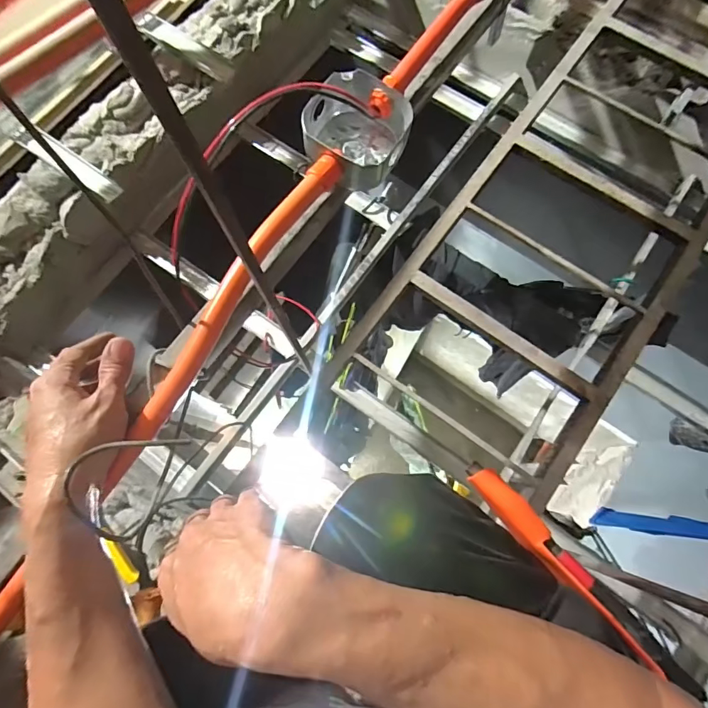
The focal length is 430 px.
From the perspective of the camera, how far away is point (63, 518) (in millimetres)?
287

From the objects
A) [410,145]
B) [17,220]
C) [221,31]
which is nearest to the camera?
[17,220]

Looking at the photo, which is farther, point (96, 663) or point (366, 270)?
point (366, 270)

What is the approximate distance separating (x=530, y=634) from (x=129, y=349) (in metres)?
0.360

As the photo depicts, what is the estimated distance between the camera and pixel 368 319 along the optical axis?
29.15 inches

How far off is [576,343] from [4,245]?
1.364 metres

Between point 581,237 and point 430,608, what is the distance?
181.8 cm

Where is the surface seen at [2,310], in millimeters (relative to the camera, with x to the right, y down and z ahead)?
(-820, -102, 1010)

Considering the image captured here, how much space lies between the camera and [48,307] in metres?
1.109

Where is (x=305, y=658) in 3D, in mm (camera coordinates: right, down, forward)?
(-23, 146, 208)

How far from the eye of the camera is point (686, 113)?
1081 millimetres

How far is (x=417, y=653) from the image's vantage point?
0.220m

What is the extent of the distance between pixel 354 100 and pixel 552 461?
58.4 centimetres

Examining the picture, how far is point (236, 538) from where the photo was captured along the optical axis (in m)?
0.255

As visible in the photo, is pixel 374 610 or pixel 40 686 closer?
pixel 374 610

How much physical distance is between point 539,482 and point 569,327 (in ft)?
1.987

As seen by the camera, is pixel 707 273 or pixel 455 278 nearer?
pixel 455 278

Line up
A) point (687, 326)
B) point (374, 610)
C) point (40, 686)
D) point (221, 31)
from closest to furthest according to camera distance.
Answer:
point (374, 610), point (40, 686), point (221, 31), point (687, 326)

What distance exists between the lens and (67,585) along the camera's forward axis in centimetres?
27.9

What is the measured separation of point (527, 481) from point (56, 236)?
1.143 meters

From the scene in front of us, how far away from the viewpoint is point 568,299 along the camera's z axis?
1.295 metres

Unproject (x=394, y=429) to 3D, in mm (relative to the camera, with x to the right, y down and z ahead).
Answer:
(96, 178, 1029)

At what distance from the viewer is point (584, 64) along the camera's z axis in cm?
109.4
